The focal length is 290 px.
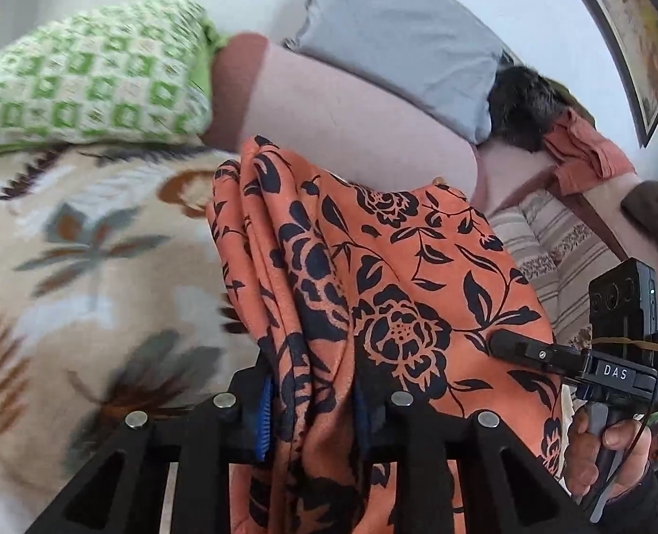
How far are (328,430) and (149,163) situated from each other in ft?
1.398

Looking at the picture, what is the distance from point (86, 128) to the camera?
262 millimetres

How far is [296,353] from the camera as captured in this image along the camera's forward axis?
0.286 ft

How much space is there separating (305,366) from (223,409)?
0.029 metres

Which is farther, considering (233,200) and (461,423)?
(233,200)

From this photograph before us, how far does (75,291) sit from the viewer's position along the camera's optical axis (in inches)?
7.62

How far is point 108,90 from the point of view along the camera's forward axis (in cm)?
25.2

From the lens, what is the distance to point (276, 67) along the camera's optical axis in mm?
467

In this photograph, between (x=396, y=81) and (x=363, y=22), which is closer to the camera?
(x=363, y=22)

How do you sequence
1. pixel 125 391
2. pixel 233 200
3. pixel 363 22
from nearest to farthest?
pixel 233 200, pixel 125 391, pixel 363 22

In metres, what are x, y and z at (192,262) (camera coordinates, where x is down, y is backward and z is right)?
(-0.006, -0.289, -0.146)

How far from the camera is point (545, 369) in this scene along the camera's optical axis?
0.129 meters

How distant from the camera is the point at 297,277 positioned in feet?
0.315

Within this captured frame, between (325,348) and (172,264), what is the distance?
9.77 inches

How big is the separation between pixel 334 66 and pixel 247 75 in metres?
0.224

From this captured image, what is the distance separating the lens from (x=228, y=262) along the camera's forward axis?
108mm

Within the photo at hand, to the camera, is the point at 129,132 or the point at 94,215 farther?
the point at 129,132

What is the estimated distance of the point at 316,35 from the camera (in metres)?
0.498

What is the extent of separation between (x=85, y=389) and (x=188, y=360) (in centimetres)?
9.7

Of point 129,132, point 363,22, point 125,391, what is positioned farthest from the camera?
point 363,22

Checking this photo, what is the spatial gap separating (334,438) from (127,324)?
0.722ft

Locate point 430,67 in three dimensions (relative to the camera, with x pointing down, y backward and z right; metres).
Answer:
(-0.520, -0.599, 0.276)

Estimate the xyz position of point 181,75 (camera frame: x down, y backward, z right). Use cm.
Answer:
(-29.3, -32.8, -21.7)
